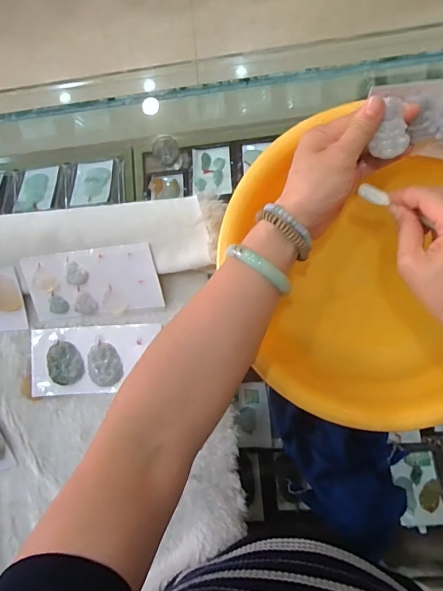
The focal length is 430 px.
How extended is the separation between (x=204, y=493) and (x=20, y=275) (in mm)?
324

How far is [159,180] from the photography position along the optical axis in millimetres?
603

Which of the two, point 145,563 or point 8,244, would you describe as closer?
point 145,563

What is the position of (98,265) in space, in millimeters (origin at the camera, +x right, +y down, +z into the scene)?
(-135, -33, 469)

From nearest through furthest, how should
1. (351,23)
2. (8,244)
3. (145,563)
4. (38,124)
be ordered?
(145,563) → (8,244) → (38,124) → (351,23)

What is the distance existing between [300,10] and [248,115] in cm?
96.4

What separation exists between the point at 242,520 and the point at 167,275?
0.925 feet

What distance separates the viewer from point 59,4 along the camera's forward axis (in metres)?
1.477

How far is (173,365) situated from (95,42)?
1553mm

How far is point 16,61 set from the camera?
147.4 centimetres

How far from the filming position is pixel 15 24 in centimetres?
147.6

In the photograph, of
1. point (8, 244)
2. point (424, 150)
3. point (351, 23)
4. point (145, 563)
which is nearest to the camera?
point (145, 563)

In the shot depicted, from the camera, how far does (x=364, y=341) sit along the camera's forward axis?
0.457 m

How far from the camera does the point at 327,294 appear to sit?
472 mm

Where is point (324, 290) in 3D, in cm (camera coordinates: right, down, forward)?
(11.3, -0.5, 47.3)

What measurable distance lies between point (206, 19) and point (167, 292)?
127.5cm

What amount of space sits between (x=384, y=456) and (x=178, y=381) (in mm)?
257

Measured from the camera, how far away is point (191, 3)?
4.788 feet

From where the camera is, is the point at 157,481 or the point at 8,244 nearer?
the point at 157,481

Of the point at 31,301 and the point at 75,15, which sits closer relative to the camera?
the point at 31,301

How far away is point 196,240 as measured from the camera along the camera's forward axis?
0.444m

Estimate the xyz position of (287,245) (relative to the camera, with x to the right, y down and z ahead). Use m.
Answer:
(0.054, -0.041, 0.354)

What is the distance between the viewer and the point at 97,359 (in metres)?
0.489
